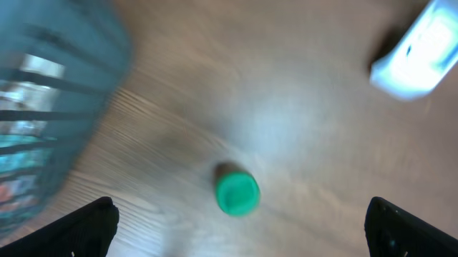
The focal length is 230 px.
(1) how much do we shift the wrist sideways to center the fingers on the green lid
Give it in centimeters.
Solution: Right by 1.2 centimeters.
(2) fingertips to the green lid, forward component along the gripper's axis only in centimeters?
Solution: About 20.1 centimeters.
